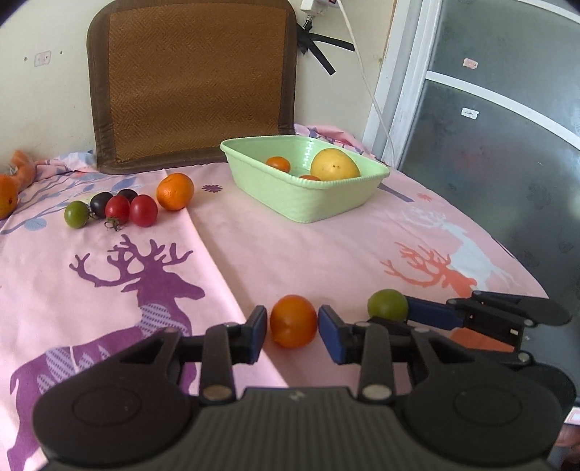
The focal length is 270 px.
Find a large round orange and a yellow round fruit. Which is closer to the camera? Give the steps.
Large round orange: pixel (293, 317), depth ~ 14.3 cm
Yellow round fruit: pixel (331, 164), depth ~ 29.9 cm
Depths: 14.3 < 29.9
Closer: large round orange
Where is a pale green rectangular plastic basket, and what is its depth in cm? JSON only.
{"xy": [301, 200], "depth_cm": 25.3}
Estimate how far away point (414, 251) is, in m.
0.277
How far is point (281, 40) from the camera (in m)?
0.398
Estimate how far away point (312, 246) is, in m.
0.250
